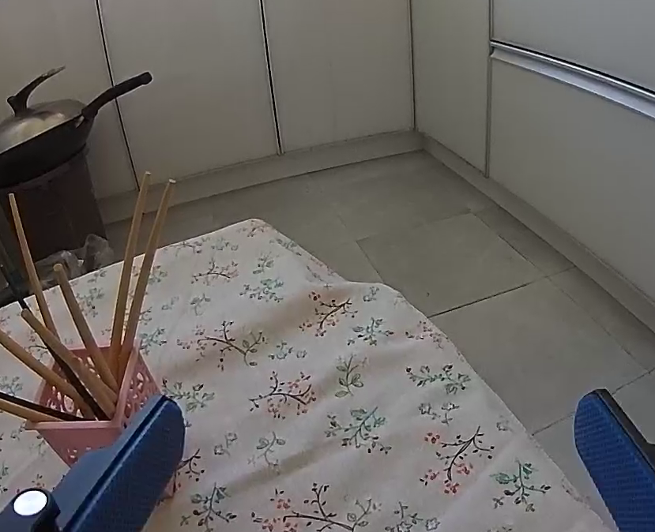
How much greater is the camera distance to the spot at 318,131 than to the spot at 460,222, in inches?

about 8.8 inches

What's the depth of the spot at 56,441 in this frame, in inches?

about 10.9 inches

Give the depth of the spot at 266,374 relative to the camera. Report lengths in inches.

about 16.5 inches

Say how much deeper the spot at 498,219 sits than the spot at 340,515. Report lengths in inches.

about 31.1 inches

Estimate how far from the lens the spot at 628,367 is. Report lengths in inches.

about 26.3 inches

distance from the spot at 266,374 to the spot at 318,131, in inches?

about 39.8 inches

